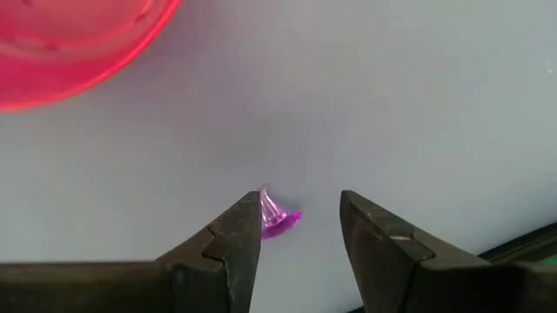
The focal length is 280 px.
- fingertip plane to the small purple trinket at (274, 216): 0.9 inches
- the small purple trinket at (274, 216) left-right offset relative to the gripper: 0.5 inches to the left
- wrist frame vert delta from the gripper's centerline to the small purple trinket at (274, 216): 0.8 inches down
